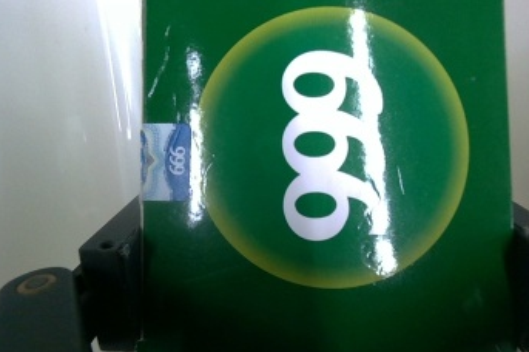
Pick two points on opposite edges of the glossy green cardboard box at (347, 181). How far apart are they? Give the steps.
True size ≈ 6.5 cm
Endpoints: (144, 181), (508, 181)
Size in pixels = 508 - 144 = 364 px
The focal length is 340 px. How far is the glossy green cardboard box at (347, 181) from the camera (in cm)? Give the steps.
Depth = focal length * true size / size in pixels = 340 * 6.5 / 364 = 6.1 cm
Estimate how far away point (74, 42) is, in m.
0.17
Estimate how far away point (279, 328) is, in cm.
5.9
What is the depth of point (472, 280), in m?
0.06
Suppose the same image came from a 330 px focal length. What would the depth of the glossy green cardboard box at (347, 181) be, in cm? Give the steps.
Depth = focal length * true size / size in pixels = 330 * 6.5 / 364 = 5.9 cm
